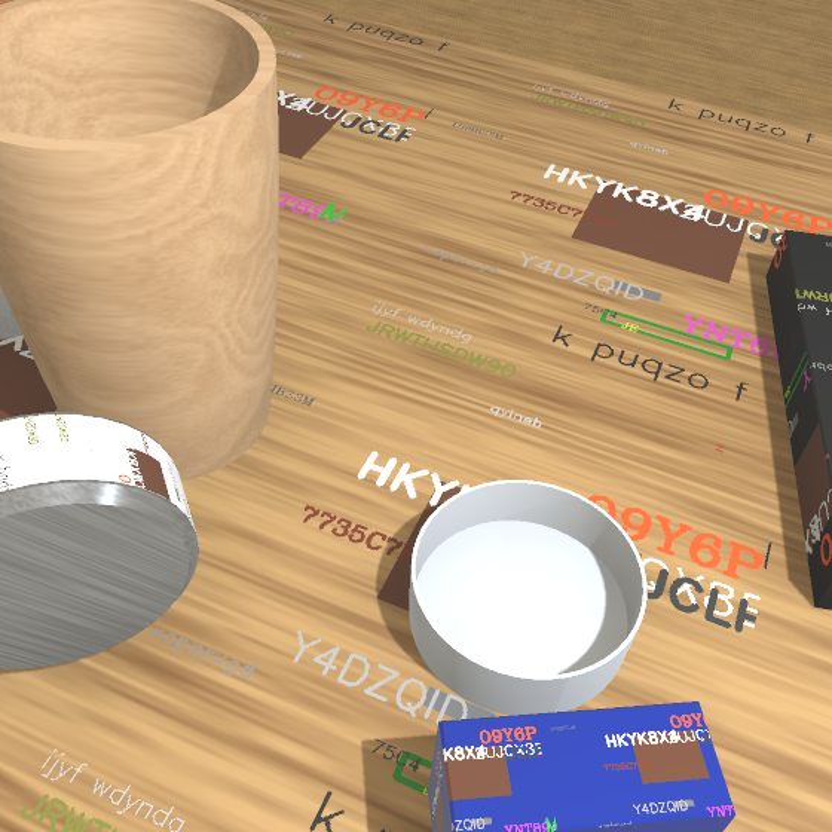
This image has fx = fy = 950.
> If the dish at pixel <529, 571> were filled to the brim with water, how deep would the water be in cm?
About 2.2 centimeters.
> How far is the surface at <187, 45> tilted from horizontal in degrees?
About 89°.
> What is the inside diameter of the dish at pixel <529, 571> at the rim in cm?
About 7.4 centimeters.
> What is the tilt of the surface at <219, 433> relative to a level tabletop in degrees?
About 84°.
